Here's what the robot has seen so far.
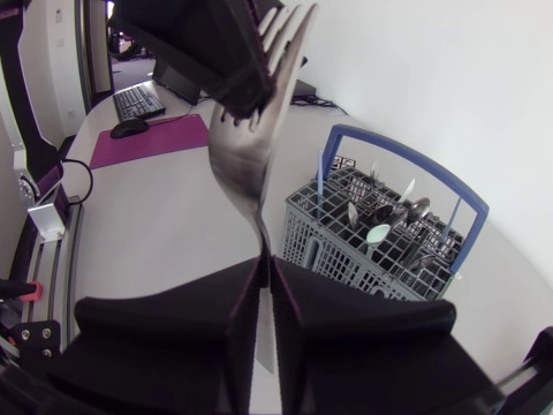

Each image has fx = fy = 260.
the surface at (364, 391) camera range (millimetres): 37
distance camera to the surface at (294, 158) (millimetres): 647
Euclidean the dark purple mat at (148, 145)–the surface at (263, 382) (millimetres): 627
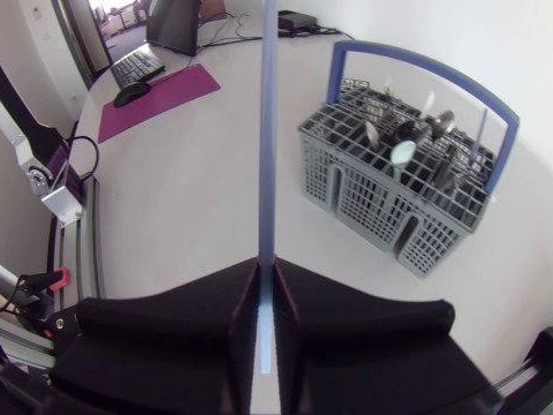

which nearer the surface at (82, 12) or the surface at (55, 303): surface at (55, 303)
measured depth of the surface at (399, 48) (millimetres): 202
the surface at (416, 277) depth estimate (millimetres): 290
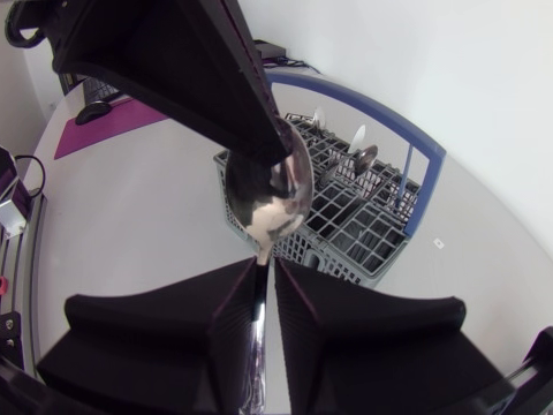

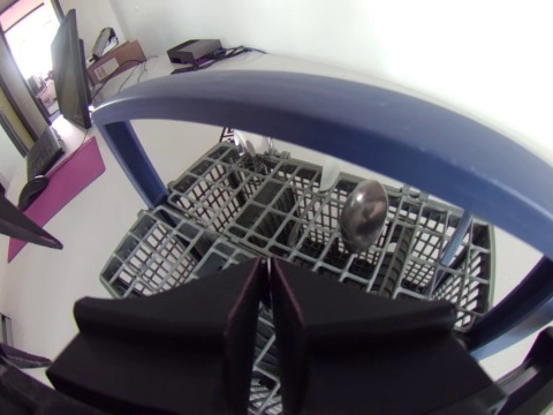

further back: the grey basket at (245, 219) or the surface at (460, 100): surface at (460, 100)
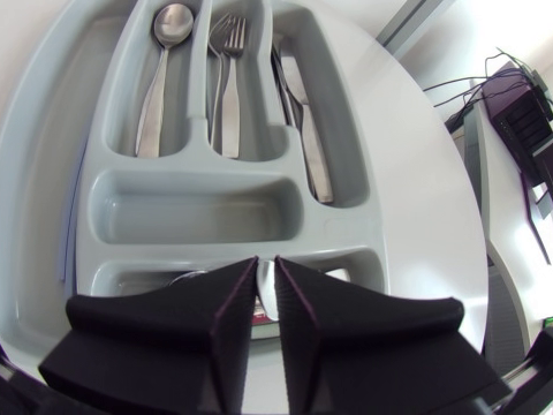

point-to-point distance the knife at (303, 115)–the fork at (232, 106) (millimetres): 70
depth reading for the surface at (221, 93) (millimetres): 217
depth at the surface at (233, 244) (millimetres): 142
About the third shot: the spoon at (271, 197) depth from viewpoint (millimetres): 97
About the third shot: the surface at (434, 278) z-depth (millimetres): 323
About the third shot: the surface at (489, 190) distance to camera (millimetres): 464
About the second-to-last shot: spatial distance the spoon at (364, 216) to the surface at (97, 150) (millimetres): 644
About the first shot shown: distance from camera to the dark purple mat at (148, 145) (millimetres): 638
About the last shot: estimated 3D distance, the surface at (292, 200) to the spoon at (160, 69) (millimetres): 169
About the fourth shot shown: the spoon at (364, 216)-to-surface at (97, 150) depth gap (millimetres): 411
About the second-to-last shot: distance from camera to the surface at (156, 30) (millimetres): 1145
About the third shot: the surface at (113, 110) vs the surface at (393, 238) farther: surface at (113, 110)
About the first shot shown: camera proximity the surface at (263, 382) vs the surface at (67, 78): surface at (263, 382)
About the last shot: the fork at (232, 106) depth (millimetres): 218
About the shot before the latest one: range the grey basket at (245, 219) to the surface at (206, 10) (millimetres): 951
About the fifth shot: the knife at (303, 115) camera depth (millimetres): 242
